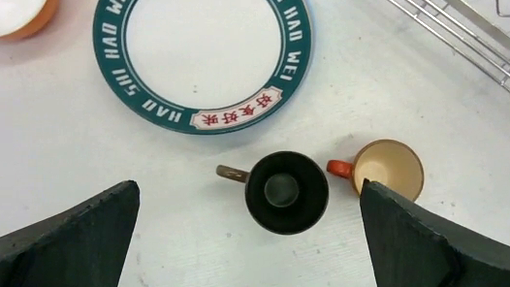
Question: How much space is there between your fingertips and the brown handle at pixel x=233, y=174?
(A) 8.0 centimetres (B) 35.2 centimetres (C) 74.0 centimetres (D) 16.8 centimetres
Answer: (D) 16.8 centimetres

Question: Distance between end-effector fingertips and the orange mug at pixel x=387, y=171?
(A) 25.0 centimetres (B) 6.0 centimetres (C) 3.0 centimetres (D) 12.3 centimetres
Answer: (A) 25.0 centimetres

